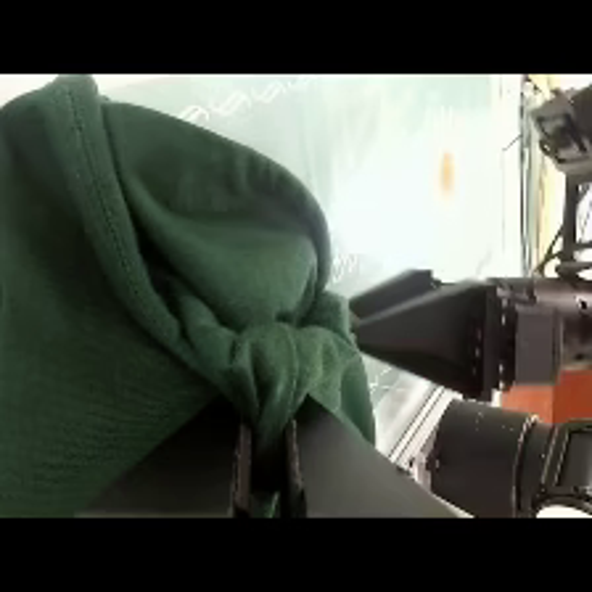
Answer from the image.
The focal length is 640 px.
Can you tell how far pixel [458, 265] is from the camera? Round it.
Answer:
Looks like 62 cm.
Which is more close to camera, pixel [125, 101] or pixel [416, 471]?
Answer:
The closer one is pixel [125, 101].
Would you say pixel [358, 141] is behind pixel [297, 114], depth-wise, from the camera's view?
Answer:
yes
Length of the straight line joining pixel [358, 141] and pixel [479, 302]? Round it.
Answer:
That's roughly 16 cm.
Does pixel [323, 101] or pixel [479, 302] sit farther from the camera?
Answer:
The more distant is pixel [323, 101].
